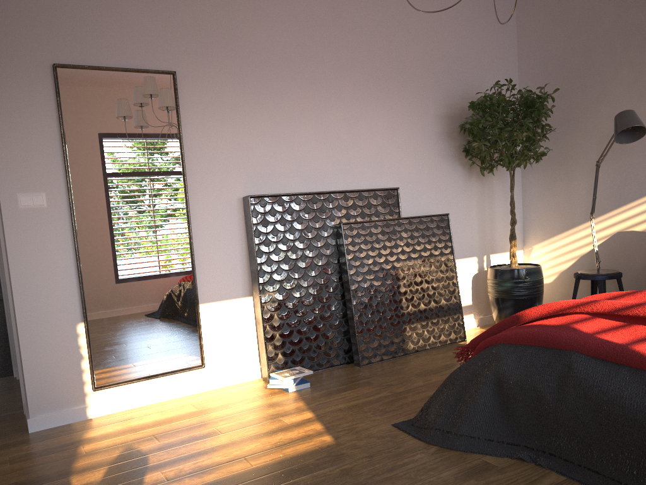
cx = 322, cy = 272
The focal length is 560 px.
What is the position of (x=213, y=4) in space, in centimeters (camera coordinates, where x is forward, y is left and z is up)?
(352, 69, 169)

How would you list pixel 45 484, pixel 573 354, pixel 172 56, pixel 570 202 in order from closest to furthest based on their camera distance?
pixel 573 354 < pixel 45 484 < pixel 172 56 < pixel 570 202

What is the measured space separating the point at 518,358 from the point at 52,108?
276 centimetres

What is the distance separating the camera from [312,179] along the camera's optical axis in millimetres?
3963

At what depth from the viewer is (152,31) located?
3340 mm

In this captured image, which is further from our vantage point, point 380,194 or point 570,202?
point 570,202

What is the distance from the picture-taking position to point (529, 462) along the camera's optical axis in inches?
92.0

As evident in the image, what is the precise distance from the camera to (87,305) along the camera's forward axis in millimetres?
3228

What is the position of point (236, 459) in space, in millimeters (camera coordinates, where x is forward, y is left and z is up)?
(2580, 398, -859)

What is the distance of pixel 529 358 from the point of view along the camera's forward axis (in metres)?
2.42

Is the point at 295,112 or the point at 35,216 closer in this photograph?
the point at 35,216

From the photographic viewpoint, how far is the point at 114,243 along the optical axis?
3.29 meters

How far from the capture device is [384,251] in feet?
13.4

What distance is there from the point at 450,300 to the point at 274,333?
149 centimetres

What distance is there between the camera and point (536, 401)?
2306 millimetres

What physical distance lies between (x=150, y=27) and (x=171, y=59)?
0.67ft

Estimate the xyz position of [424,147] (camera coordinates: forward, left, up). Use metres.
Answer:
(4.48, -0.82, 1.01)

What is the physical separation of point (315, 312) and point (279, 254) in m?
0.49

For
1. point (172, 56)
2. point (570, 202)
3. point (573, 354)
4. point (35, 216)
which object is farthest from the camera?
point (570, 202)

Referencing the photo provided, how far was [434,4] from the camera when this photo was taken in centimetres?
444

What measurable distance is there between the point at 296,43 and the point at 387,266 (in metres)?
1.68

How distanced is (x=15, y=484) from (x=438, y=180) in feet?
11.6

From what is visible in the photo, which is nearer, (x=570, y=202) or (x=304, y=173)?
(x=304, y=173)
